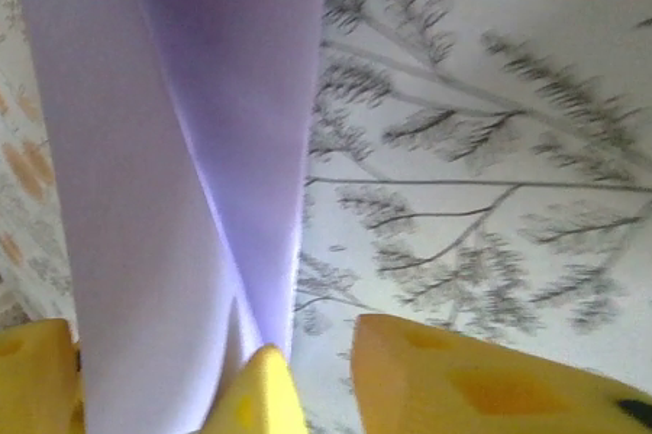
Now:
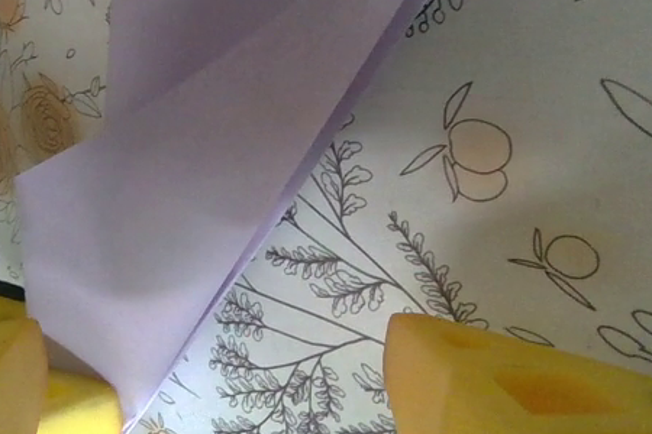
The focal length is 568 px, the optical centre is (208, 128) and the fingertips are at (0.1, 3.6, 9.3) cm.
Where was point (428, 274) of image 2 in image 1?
[552, 84]
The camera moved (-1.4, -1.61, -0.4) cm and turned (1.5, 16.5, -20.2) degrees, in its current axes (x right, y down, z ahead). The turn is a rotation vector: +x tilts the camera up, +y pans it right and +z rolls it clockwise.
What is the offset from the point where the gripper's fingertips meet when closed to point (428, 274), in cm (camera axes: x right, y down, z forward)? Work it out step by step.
In image 1: (552, 84)
Lens distortion: small
Corrected for the turn = (552, 84) rotated by (-1.5, -16.5, 20.2) degrees = (352, 184)
Disparity in y = 184 - 274 = -90 px
Pixels from centre = 184 - 128 = 56 px
Depth = (focal length * move down - pixels from centre * move ahead) / disparity = (568 * (-1.61) - 56 * (-0.4)) / (-90) = (-914.48 - (-22.4)) / (-90) = -892.08 / (-90) = 9.9 cm
Right of the camera = (x - centre x) * depth / focal length = (428 - 208) * 9.9 / 568 = 3.8 cm
Down from the camera = (y - centre y) * depth / focal length = (274 - 128) * 9.9 / 568 = 2.5 cm
Offset = (right, down, depth) - fingertips = (3.8, 2.5, 9.9) - (0.1, 3.6, 9.3) = (3.7, -1.1, 0.6) cm
Between the fingers? maybe
